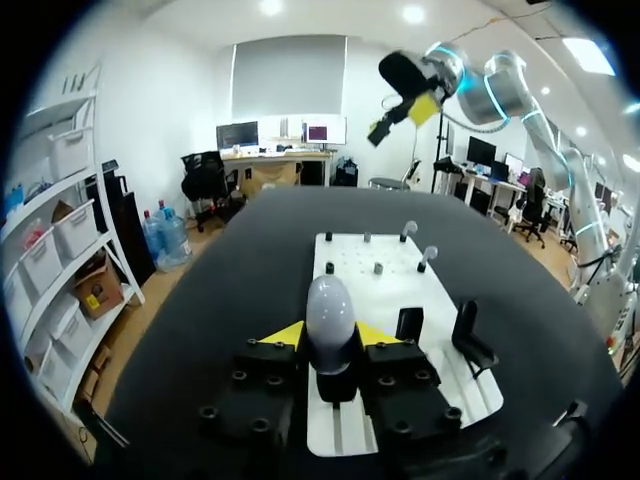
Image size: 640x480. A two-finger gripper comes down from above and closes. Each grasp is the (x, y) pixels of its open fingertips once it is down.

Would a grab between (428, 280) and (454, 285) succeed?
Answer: No

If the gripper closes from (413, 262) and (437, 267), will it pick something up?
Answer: Yes

